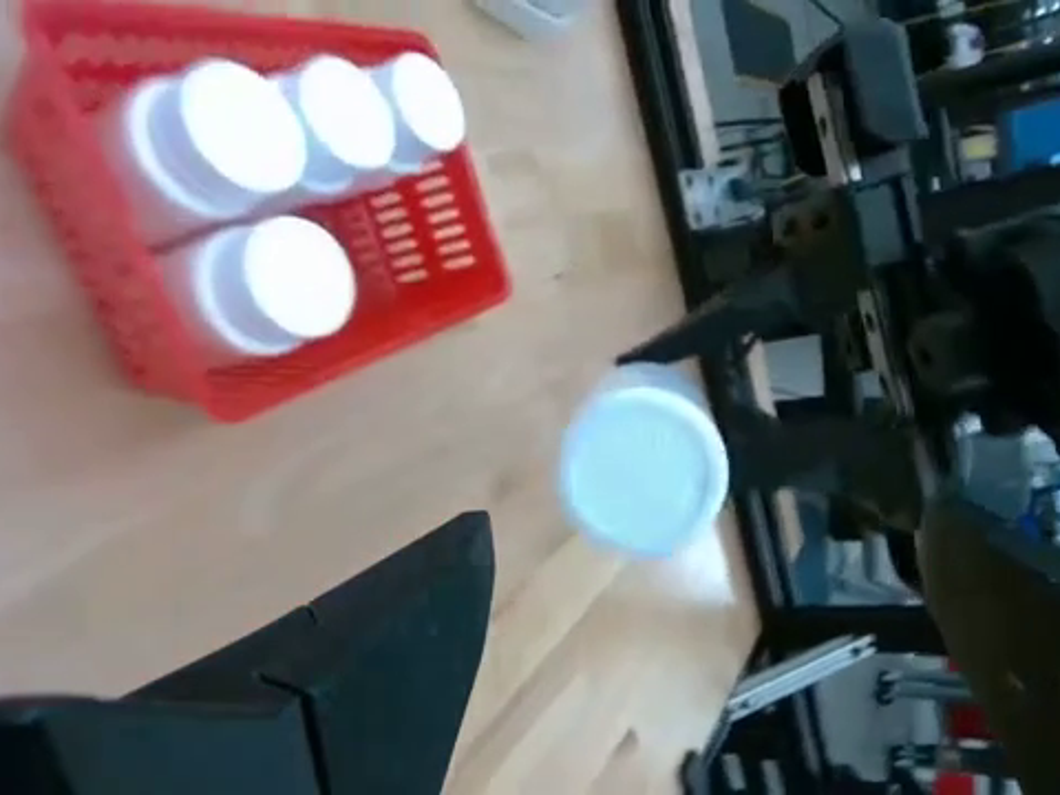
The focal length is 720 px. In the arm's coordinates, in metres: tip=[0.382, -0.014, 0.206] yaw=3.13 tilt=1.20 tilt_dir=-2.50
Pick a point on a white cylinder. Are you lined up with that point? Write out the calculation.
White cylinder: at (261, 283)
Going straight down, the gripper lands at: (9, 555)
Offset right in the picture ≈ 0.015 m
Offset up in the picture ≈ 0.074 m
Picture right, in the arm's axes = (cos(yaw), sin(yaw)) = (cos(3.13), sin(3.13)) = (-1.000, 0.012)
Picture up, in the arm's axes = (-sin(yaw), cos(yaw)) = (-0.012, -1.000)
Move = offset right × picture right + offset up × picture up = 0.015 × (-1.000, 0.012) + 0.074 × (-0.012, -1.000) = (-0.016, -0.074) m
Goal = tip + move = (0.382, -0.014) + (-0.016, -0.074) = (0.366, -0.088) m
Distance to move = √((-0.016)² + (-0.074)²) = 0.076 m
Lined up (within 0.02 m)? 0.076 ≥ 0.02, so no
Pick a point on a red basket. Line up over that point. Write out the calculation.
Red basket: at (414, 230)
Going straight down, the gripper lands at: (9, 555)
Offset right in the picture ≈ 0.110 m
Offset up in the picture ≈ 0.145 m
Picture right, in the arm's axes = (cos(yaw), sin(yaw)) = (cos(3.13), sin(3.13)) = (-1.000, 0.012)
Picture up, in the arm's axes = (-sin(yaw), cos(yaw)) = (-0.012, -1.000)
Move = offset right × picture right + offset up × picture up = 0.110 × (-1.000, 0.012) + 0.145 × (-0.012, -1.000) = (-0.112, -0.144) m
Goal = tip + move = (0.382, -0.014) + (-0.112, -0.144) = (0.270, -0.158) m
Distance to move = √((-0.112)² + (-0.144)²) = 0.182 m
Lined up already (within 0.02 m)? 0.182 ≥ 0.02, so no
